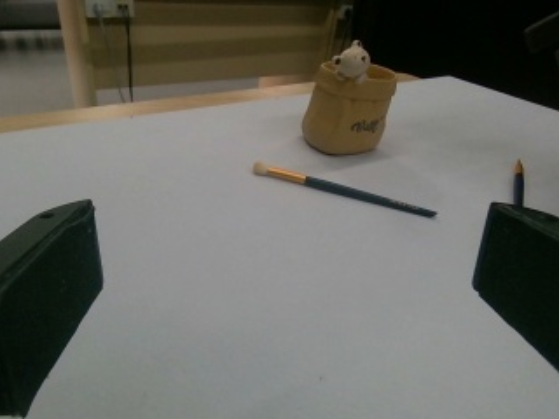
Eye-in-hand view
Query: From this vantage point, how far off is the point at (465, 91)?
Result: Somewhere near 0.65 m.
Query: Quick sanity check: the point at (177, 391) more than 0.2 m out from the camera? True or false?
Result: False
Query: what's the real distance the point at (465, 91) to the point at (177, 391)
Result: It's about 0.66 m.
Query: Straight-line distance, the point at (65, 224) to the point at (25, 112)?
Result: Roughly 2.46 m.
Query: Tell me how far into the scene the point at (173, 130) sits, measured from the camera.
Result: 0.39 m or so.
Query: Assess if the point at (53, 168) is at a larger distance from the camera than the point at (65, 224). True or false?
Result: True
